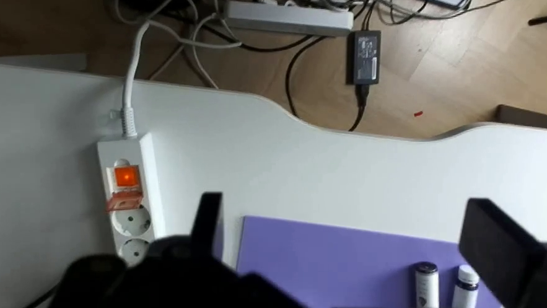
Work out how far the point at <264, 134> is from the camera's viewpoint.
approx. 19.5 in
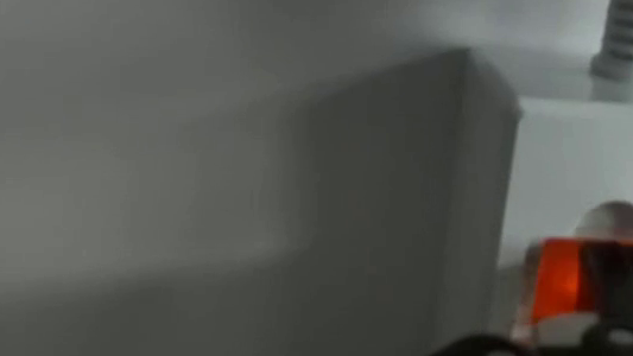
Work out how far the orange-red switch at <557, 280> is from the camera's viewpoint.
approx. 6.3 in
